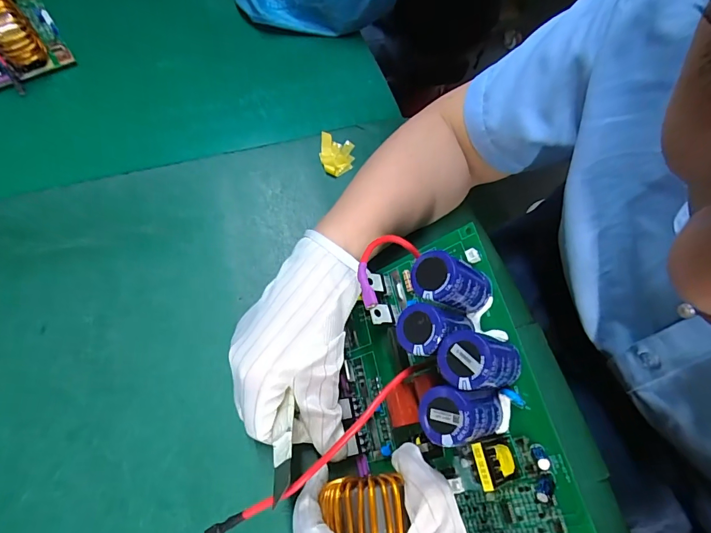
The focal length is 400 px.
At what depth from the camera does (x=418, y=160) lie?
0.318 m

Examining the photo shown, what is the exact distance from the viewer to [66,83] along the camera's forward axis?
448 millimetres

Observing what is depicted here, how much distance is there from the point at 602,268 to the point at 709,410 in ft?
0.382

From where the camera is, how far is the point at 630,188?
0.281 metres

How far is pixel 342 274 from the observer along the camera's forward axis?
10.14 inches

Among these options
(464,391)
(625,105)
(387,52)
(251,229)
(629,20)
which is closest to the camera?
(464,391)

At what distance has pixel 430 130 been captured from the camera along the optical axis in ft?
1.141

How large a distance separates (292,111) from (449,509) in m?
0.397

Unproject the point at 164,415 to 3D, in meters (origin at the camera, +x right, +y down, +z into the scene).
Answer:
(-0.143, 0.112, 0.299)

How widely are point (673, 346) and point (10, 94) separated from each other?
25.56 inches

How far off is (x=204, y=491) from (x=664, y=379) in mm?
344

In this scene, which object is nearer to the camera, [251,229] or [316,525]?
[316,525]

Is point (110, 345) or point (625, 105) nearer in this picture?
point (625, 105)

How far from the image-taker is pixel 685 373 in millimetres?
281

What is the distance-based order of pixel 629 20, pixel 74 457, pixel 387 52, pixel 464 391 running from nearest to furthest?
pixel 464 391, pixel 629 20, pixel 74 457, pixel 387 52

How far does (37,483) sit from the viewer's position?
27.5 centimetres

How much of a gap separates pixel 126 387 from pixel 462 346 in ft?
0.845

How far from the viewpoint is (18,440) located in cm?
28.7

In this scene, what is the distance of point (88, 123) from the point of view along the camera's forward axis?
0.424 meters

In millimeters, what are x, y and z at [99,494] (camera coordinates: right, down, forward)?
(-177, 158, 274)

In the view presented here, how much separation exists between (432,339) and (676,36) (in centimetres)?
21.1

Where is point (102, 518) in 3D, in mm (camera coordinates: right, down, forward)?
(-171, 171, 269)
